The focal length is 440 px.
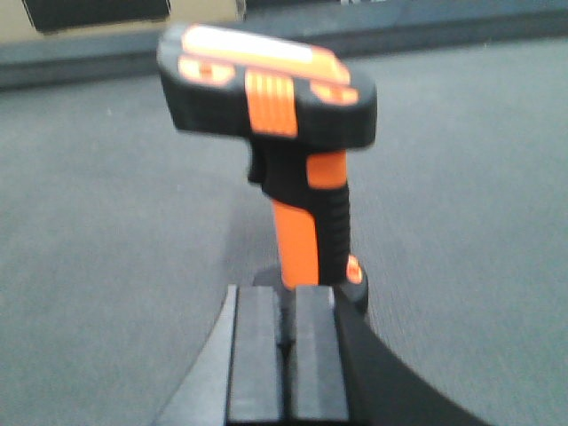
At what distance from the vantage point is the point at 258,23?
73.2cm

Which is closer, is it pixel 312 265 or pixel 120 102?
pixel 312 265

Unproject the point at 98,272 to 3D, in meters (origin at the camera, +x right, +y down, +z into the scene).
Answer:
(-0.143, 0.059, 0.341)

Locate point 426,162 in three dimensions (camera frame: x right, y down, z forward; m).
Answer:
(0.141, -0.034, 0.435)

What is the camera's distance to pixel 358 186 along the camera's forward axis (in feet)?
1.348

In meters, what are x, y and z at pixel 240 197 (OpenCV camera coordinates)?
(-0.041, 0.000, 0.414)

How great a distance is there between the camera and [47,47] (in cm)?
74.0

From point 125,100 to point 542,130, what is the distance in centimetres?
55.8

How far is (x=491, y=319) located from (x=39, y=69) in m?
0.795

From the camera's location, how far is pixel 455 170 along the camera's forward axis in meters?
0.418

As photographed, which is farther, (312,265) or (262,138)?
(312,265)

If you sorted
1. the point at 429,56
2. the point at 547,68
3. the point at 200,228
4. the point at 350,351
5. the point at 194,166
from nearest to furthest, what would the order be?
the point at 350,351 < the point at 200,228 < the point at 194,166 < the point at 547,68 < the point at 429,56

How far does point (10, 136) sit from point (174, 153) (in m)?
0.259

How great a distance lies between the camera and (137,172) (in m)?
0.472

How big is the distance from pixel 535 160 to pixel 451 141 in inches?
3.21

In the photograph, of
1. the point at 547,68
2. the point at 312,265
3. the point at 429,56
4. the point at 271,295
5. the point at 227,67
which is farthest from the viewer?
the point at 429,56

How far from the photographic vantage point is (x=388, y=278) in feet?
1.011

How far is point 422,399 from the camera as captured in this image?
73mm

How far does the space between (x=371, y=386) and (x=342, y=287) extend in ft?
0.643

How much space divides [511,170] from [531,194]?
0.135 ft

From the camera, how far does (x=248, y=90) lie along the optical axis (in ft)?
0.609

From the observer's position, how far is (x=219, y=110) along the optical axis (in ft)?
0.614
